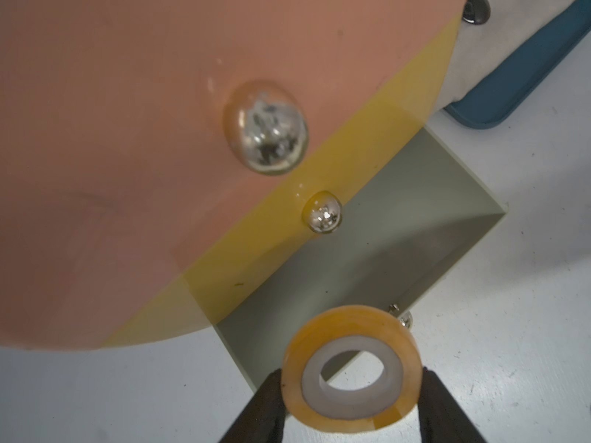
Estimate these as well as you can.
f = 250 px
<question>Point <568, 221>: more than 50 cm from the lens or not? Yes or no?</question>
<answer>no</answer>
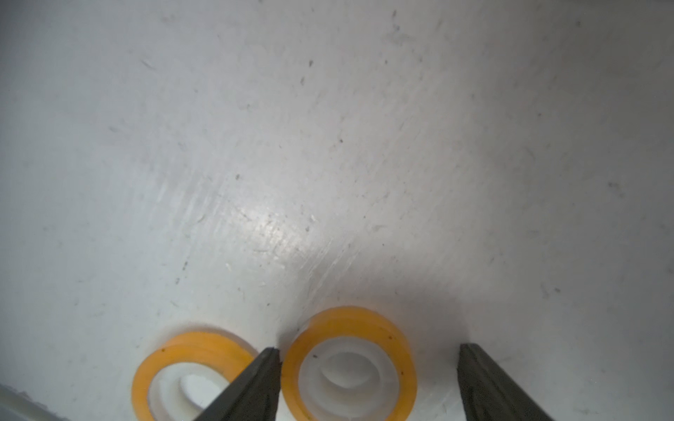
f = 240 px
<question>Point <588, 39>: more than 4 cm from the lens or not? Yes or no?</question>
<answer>yes</answer>
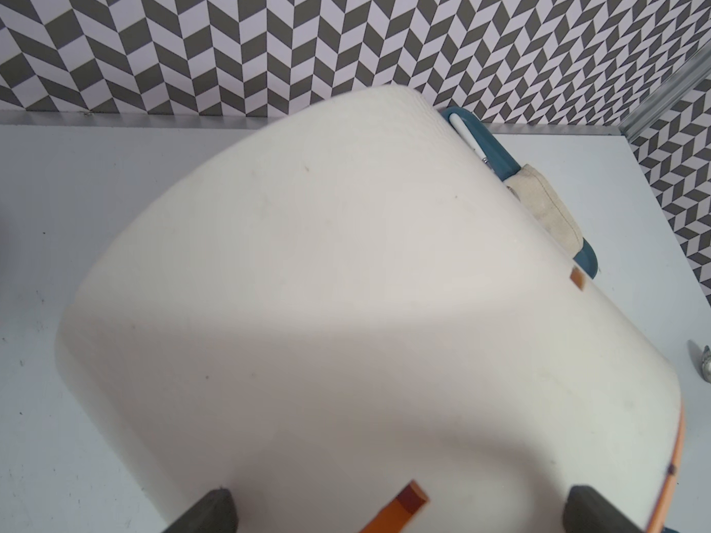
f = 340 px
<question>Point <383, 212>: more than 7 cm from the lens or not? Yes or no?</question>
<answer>yes</answer>
